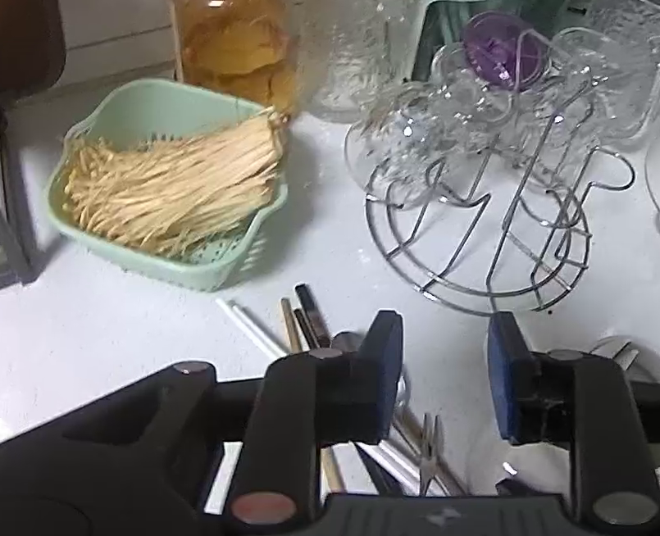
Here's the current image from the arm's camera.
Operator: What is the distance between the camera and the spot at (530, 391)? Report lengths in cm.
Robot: Approx. 10.4 cm
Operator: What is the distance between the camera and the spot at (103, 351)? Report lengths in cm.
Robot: Approx. 35.7 cm
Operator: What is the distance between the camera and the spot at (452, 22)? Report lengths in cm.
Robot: Approx. 43.4 cm
